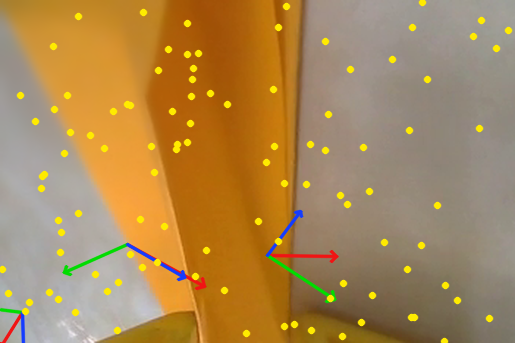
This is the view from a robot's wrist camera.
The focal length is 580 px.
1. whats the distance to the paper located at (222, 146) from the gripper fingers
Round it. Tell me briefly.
Around 0.03 m to the paper located at (222, 146).
